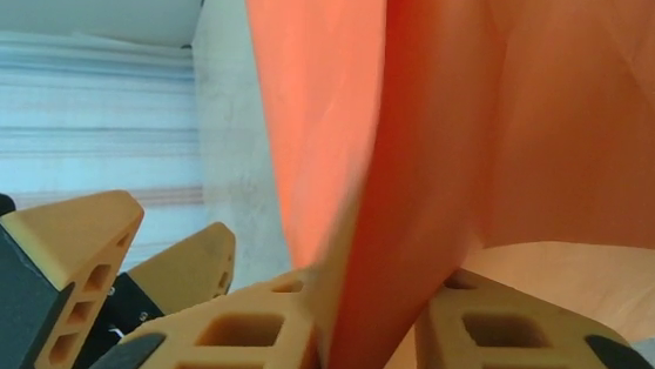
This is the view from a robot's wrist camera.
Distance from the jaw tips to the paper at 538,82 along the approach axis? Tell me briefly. The approach depth from the fingertips to the paper at 538,82 is about 16 mm.
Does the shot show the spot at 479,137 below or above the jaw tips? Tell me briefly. In the shot, the spot at 479,137 is above the jaw tips.
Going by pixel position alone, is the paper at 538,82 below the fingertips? No.
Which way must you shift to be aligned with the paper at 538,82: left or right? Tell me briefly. The lateral correction needed for the paper at 538,82 is to the right.
